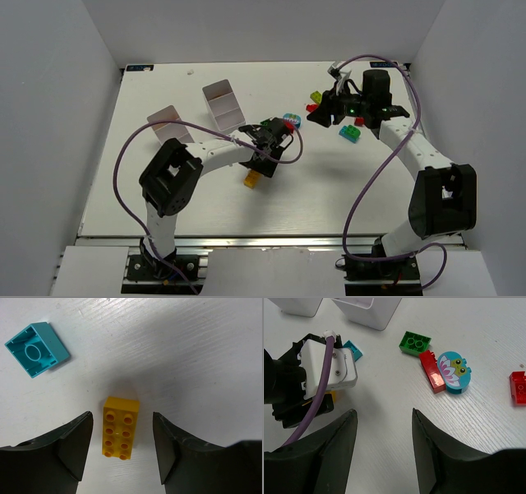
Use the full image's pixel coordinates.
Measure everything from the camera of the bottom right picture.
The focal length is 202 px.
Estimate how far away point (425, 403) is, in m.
0.331
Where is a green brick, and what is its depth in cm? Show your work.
Pixel: (415, 342)
Opposite edges: (411, 354), (417, 334)
Apparent span = √((417 − 411)² + (354 − 334)²) = 21 px
Actual span ≈ 3.7 cm
Depth = focal length × actual span ÷ apparent span = 202 × 3.7 ÷ 21 = 35.6 cm
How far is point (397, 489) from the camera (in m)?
0.307
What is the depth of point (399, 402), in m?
0.344
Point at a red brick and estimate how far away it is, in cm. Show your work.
Pixel: (431, 370)
Opposite edges: (424, 351), (439, 391)
Apparent span = √((439 − 424)² + (391 − 351)²) = 43 px
Actual span ≈ 6.9 cm
Depth = focal length × actual span ÷ apparent span = 202 × 6.9 ÷ 43 = 32.4 cm
